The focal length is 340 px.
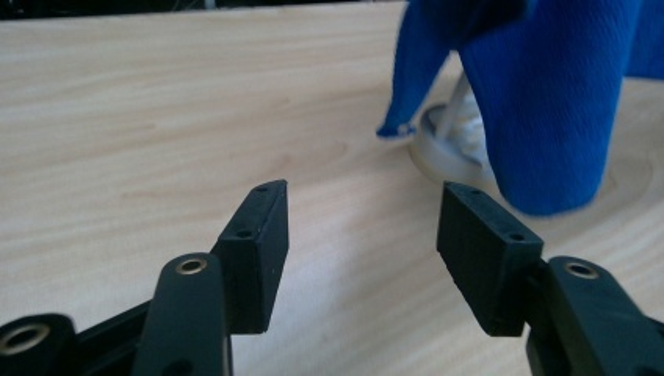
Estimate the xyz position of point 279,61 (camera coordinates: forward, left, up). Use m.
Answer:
(0.308, 0.048, 0.115)

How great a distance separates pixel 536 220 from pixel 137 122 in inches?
10.74

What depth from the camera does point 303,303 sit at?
0.529 feet

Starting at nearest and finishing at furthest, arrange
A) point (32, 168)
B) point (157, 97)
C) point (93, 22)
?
point (32, 168), point (157, 97), point (93, 22)

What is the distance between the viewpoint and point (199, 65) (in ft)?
0.947

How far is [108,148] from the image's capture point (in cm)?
21.2

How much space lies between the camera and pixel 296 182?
211 millimetres

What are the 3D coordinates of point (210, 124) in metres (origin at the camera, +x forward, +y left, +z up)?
(0.238, 0.085, 0.045)

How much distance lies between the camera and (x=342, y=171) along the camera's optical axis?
0.733 feet

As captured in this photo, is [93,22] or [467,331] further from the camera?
[93,22]

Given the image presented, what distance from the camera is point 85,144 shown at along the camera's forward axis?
21.1cm

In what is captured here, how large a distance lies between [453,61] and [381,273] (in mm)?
268

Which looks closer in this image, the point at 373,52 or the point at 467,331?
the point at 467,331

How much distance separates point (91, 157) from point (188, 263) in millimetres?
182

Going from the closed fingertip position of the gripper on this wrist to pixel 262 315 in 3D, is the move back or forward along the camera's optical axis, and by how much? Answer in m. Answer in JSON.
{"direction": "back", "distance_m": 0.036}

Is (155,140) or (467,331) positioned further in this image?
(155,140)

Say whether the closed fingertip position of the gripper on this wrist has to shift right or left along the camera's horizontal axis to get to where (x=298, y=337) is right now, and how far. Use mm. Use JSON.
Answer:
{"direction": "left", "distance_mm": 25}

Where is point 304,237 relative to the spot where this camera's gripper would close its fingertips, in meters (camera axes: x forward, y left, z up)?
(0.072, 0.025, -0.019)

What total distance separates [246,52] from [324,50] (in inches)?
2.96

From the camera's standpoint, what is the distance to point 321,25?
1.214 ft

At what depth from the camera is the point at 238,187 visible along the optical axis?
0.204 meters

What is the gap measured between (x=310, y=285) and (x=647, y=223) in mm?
232

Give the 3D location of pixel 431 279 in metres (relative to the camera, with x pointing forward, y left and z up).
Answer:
(0.178, -0.052, -0.048)

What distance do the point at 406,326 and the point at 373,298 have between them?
0.78 inches

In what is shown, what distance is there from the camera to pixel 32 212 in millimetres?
175

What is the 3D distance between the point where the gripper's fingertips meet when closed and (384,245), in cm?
8.1

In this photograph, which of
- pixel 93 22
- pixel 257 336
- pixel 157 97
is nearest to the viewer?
pixel 257 336
